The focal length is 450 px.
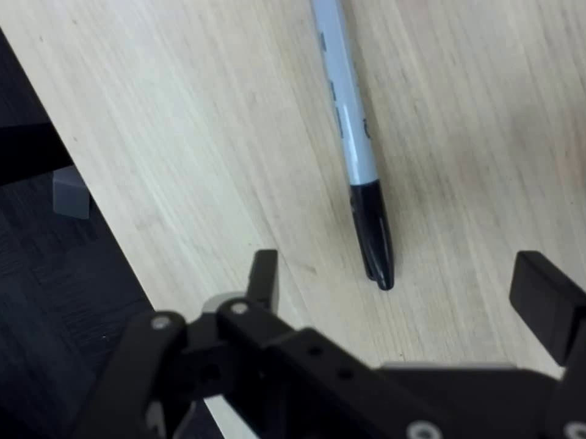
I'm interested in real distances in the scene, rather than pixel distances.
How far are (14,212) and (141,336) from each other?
121.3 cm

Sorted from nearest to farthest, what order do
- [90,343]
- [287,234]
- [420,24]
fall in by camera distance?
[420,24], [287,234], [90,343]

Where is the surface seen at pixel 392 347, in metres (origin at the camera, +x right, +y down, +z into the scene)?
(0.049, 0.063, 0.218)

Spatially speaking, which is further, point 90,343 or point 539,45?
point 90,343

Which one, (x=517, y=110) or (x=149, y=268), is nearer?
(x=517, y=110)

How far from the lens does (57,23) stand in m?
0.185

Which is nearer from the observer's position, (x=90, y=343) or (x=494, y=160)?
(x=494, y=160)

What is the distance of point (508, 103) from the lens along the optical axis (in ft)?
0.611

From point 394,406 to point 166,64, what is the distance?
0.164m

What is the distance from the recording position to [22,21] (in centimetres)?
18.6

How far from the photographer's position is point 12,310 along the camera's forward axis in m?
1.200

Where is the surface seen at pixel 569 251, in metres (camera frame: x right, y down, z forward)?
(0.128, 0.015, 0.202)

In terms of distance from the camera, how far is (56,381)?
4.131ft

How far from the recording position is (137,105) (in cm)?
19.3

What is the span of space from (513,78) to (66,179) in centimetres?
103.8

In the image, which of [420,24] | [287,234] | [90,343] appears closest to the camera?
[420,24]

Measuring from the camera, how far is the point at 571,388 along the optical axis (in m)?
0.077

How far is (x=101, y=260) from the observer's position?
1.162m

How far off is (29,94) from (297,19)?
3.569 feet

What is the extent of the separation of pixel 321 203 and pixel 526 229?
0.310 ft

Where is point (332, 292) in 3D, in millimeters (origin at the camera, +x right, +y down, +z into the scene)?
(19, 35, 211)

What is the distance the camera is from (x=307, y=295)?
8.36 inches

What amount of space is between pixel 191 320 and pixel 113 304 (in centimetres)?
108.0
